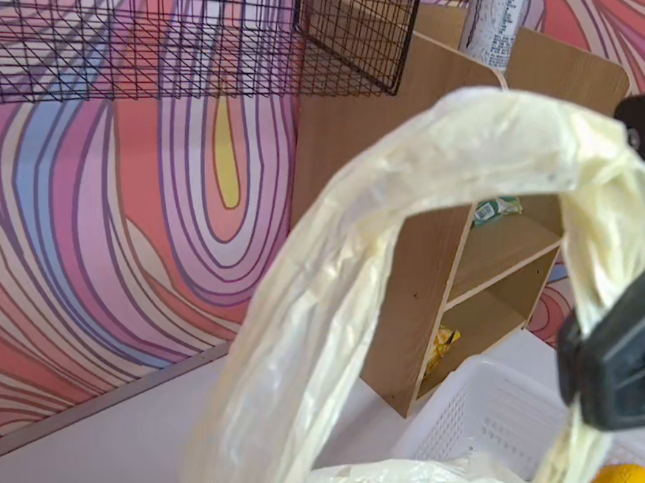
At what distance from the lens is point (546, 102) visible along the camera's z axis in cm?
7.3

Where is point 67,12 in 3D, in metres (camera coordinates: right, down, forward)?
(-0.198, -0.168, 0.472)

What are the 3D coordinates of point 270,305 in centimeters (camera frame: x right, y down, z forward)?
(-0.9, 1.1, 9.4)

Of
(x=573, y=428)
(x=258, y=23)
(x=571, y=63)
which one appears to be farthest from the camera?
(x=571, y=63)

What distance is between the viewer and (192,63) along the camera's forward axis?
55.3 cm

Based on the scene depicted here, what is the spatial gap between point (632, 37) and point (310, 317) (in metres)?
0.763

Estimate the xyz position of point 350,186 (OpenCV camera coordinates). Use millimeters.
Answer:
(5, -8, 87)

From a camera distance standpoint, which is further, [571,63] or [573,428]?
[571,63]

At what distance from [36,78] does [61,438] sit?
330mm

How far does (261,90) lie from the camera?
0.609m

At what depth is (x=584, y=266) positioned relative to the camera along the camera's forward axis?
0.079m

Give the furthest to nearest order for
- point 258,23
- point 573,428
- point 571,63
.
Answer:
1. point 571,63
2. point 258,23
3. point 573,428

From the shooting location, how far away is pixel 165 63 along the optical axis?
536 mm

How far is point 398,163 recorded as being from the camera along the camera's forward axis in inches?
3.20

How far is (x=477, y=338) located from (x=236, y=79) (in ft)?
1.544

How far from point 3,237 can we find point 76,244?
2.34 inches

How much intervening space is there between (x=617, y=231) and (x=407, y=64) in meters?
0.445

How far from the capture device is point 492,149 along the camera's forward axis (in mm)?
75

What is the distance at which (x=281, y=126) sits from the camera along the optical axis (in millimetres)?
647

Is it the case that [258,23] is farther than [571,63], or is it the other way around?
[571,63]

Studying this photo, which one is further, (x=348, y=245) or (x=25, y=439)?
(x=25, y=439)

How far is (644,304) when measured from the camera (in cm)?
7.4

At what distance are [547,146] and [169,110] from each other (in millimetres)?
528
